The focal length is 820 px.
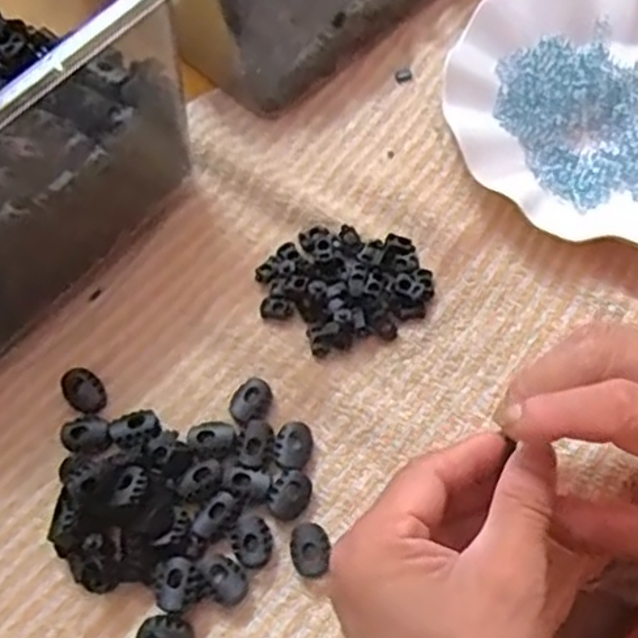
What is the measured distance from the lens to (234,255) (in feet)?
1.41

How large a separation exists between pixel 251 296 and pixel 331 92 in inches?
5.33

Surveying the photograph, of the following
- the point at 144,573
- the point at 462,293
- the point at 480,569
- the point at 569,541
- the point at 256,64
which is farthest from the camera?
the point at 256,64

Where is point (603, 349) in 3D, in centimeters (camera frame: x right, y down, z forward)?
(10.2, 1.1, 28.8)

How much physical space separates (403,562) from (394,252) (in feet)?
0.59

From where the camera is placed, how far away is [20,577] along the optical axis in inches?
14.44

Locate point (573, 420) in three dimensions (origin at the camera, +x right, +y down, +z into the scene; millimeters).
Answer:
(87, 35, 277)

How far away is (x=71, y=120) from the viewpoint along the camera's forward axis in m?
0.38

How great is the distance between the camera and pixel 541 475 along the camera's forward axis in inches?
11.70

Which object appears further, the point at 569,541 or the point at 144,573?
the point at 144,573

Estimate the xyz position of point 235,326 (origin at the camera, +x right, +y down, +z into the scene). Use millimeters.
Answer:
(-41, 4, 408)

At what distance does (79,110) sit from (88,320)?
0.10 m

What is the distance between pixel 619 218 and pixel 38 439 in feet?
0.98

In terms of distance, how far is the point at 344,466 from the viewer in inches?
14.66

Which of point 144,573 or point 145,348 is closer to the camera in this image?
point 144,573

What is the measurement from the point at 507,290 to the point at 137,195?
7.37 inches

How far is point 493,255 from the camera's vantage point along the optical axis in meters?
0.41

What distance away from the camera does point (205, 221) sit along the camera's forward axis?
1.444 feet

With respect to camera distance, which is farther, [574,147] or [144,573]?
[574,147]

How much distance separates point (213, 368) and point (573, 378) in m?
0.18

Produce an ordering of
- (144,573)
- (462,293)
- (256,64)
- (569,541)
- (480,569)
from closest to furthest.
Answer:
(480,569)
(569,541)
(144,573)
(462,293)
(256,64)

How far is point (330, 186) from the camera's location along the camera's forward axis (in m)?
0.44

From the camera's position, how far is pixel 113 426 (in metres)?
0.39
